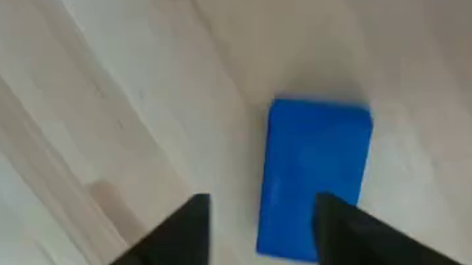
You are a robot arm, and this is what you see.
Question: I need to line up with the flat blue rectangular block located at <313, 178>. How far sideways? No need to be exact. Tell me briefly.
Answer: Looks like 2 centimetres to the right.

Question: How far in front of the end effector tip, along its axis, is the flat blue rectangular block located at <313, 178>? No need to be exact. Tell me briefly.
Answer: Still 5 centimetres.

